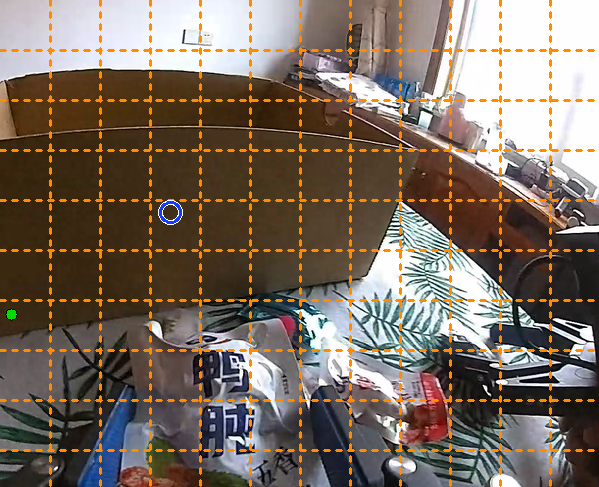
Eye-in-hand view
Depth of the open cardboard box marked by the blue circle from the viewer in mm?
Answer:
Approximately 182 mm
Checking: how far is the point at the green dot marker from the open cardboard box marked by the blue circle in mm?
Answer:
Approximately 111 mm
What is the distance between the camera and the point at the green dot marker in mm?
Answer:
Approximately 158 mm
